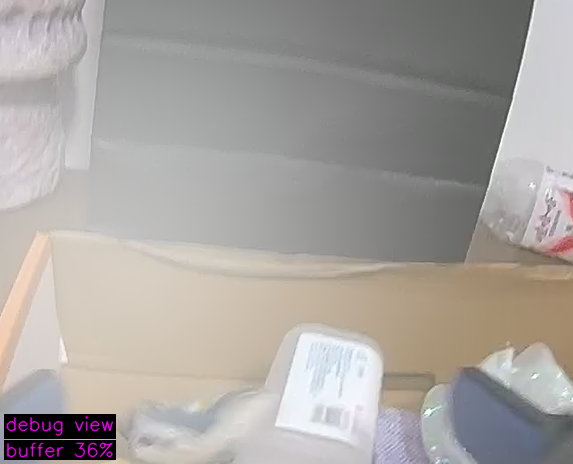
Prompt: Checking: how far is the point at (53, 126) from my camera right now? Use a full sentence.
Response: From the lens, the point at (53, 126) is about 435 millimetres away.

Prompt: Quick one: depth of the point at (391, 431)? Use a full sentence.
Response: From the viewpoint of this photo, the point at (391, 431) is 277 millimetres away.

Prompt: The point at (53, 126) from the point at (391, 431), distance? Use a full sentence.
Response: Between the point at (53, 126) and the point at (391, 431), the distance is 305 millimetres.

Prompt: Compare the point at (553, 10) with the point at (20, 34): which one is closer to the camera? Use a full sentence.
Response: Out of the point at (553, 10) and the point at (20, 34), closest to the camera is the point at (20, 34).

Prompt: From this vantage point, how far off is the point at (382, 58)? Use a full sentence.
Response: The image puts the point at (382, 58) at a depth of 386 millimetres.

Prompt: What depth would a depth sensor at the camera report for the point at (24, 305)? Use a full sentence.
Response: The estimated depth of the point at (24, 305) from the camera is 223 millimetres.

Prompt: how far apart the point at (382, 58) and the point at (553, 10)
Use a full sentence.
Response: The segment joining the point at (382, 58) and the point at (553, 10) has a length of 207 millimetres.

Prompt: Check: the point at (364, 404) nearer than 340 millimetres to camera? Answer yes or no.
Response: Yes.

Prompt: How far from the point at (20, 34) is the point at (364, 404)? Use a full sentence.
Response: The segment joining the point at (364, 404) and the point at (20, 34) has a length of 293 millimetres.

